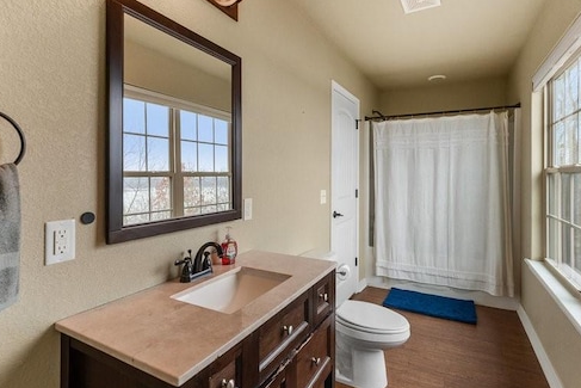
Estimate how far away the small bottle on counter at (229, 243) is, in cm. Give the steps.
Edge pixels: (228, 226), (230, 265)
Actual size ≈ 18.0 cm
Size in the image = √((230 - 228)² + (265 - 226)²) = 39 px
Focal length ≈ 320 px
Distance from the camera = focal length · actual size / size in the image = 320 · 18.0 / 39 = 147.7 cm
